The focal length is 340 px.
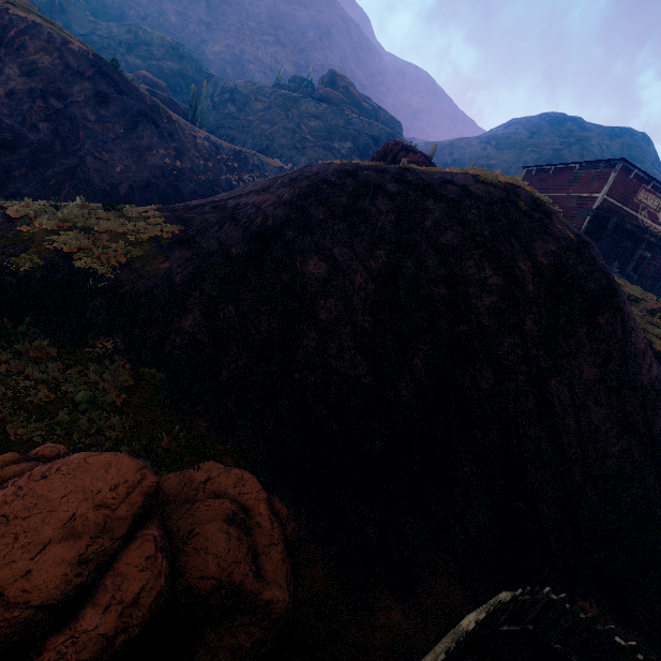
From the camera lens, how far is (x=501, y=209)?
10.2 metres

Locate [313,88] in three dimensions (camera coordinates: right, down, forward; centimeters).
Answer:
(-276, -3936, 5564)

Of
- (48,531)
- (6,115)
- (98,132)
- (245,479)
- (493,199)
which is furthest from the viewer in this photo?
(98,132)

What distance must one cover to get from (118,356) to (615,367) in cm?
1213

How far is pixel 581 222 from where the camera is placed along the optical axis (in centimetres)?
2210

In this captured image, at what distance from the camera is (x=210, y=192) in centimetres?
2785

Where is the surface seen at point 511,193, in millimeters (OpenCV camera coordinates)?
(5773, -4375, 10847)

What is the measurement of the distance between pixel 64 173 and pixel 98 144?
3.42m

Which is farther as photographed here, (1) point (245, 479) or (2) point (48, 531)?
(1) point (245, 479)

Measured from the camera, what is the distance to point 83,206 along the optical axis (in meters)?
12.8

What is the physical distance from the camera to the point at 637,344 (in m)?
8.53

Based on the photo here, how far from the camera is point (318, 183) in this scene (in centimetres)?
1332

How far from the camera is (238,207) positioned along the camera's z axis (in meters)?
13.6

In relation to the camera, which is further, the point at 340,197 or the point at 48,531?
the point at 340,197

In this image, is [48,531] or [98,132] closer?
[48,531]

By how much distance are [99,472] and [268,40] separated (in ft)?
304

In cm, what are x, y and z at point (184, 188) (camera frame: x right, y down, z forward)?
(-1072, -1052, 2537)

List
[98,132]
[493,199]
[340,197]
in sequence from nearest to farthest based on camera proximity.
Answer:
1. [493,199]
2. [340,197]
3. [98,132]

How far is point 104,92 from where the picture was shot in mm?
23392

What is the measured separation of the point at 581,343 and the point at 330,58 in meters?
93.0

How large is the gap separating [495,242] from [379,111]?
6131 cm

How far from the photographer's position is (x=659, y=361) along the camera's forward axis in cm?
968

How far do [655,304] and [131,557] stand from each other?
19521 millimetres
